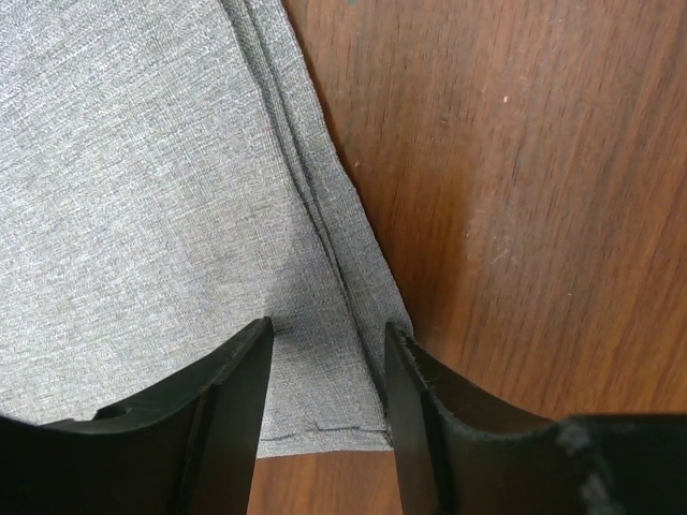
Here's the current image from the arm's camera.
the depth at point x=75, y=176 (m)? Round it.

Approximately 0.15 metres

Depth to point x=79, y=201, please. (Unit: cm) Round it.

Approximately 16 centimetres

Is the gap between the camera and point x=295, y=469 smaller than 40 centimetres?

Yes

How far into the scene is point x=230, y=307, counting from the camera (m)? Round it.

Approximately 0.16 metres

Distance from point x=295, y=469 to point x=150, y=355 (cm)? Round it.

Approximately 8 centimetres

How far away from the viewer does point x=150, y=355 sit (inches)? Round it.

Approximately 7 inches

